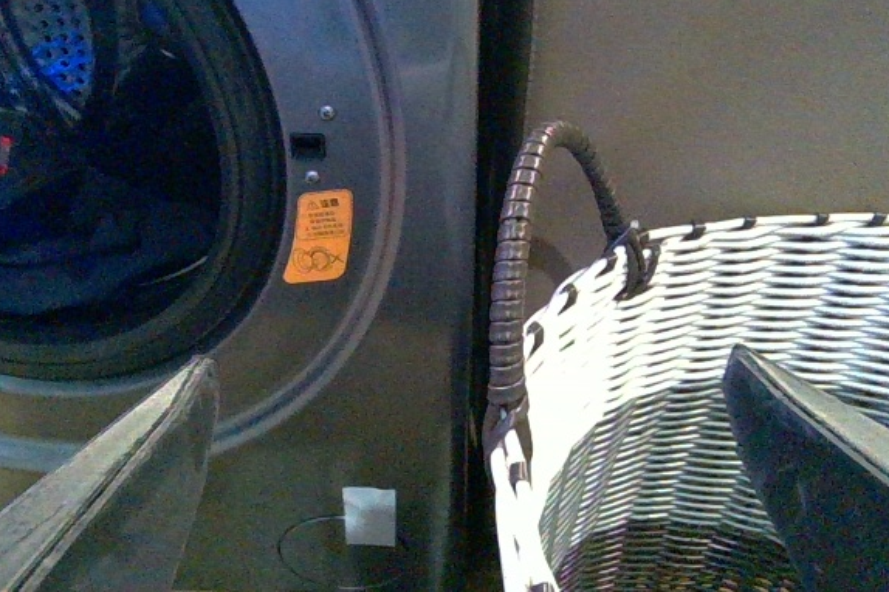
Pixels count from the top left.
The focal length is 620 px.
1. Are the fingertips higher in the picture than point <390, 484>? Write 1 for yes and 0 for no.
1.
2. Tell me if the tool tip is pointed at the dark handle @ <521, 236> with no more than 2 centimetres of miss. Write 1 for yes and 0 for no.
0
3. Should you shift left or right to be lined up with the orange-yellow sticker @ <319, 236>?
I'd say left.
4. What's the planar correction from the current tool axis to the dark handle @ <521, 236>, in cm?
Aligning the claw with the dark handle @ <521, 236> in gripper coordinates takes 3.0 centimetres right and 3.6 centimetres down.
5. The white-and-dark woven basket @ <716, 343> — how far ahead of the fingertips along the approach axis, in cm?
Estimated 21.7 centimetres.
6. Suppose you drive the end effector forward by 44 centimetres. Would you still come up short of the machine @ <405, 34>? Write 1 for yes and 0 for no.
0
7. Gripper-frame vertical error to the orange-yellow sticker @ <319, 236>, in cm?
The gripper's vertical error to the orange-yellow sticker @ <319, 236>, expressed in its own frame, is 11.3 centimetres down.
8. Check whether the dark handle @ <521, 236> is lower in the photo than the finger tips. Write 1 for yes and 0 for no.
0.
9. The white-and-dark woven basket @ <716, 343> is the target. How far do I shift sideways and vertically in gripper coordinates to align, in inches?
Move the gripper 7.2 inches right and 7.2 inches down.
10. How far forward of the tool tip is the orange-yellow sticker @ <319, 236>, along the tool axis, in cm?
Estimated 22.9 centimetres.
